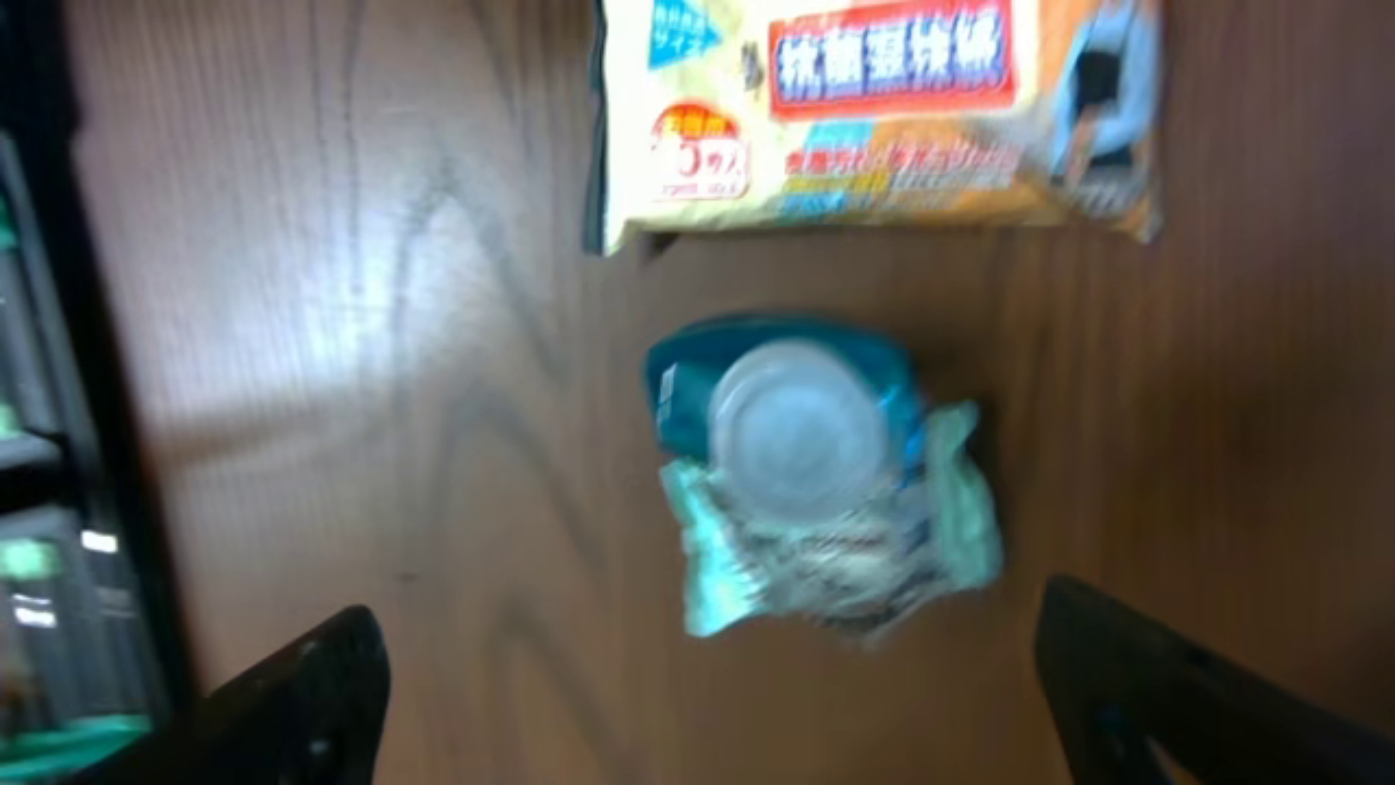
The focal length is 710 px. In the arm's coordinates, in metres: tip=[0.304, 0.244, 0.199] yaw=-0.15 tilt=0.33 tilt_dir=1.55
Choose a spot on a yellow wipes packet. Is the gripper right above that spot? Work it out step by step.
Yellow wipes packet: pixel (872, 110)
Going straight down, the gripper lands at: (715, 421)
Offset right in the image ~ 0.055 m
Offset up in the image ~ 0.114 m
Image right, in the arm's axes = (cos(yaw), sin(yaw)) = (cos(-0.15), sin(-0.15)) = (0.989, -0.149)
Image up, in the arm's axes = (-sin(yaw), cos(yaw)) = (0.149, 0.989)
Move = offset right * image right + offset up * image up = 0.055 * (0.989, -0.149) + 0.114 * (0.149, 0.989) = (0.071, 0.105) m
Goal = tip + move = (0.304, 0.244) + (0.071, 0.105) = (0.375, 0.349) m
Length of the move = sqrt(0.071**2 + 0.105**2) = 0.127 m
Lined up (within 0.02 m)? 0.127 >= 0.02, so no
